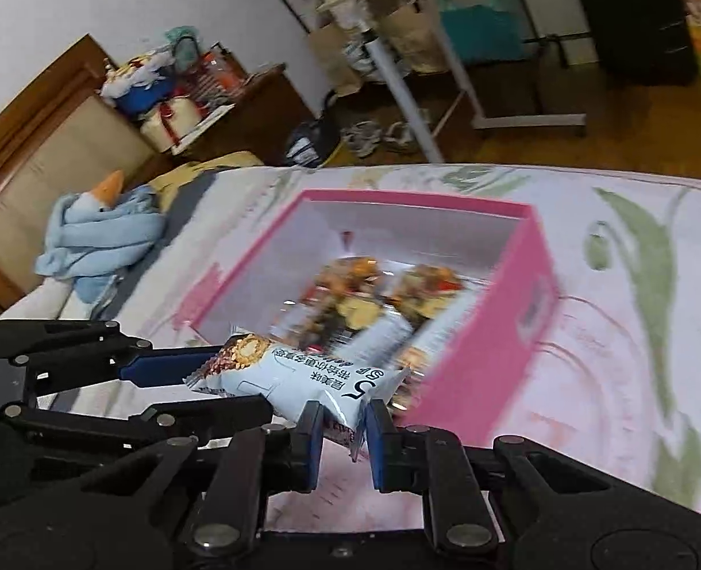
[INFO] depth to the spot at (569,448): 265 millimeters
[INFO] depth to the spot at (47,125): 1092 millimeters
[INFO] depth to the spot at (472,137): 1348 millimeters
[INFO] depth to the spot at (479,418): 293 millimeters
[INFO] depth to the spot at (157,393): 588 millimeters
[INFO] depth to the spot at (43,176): 1085 millimeters
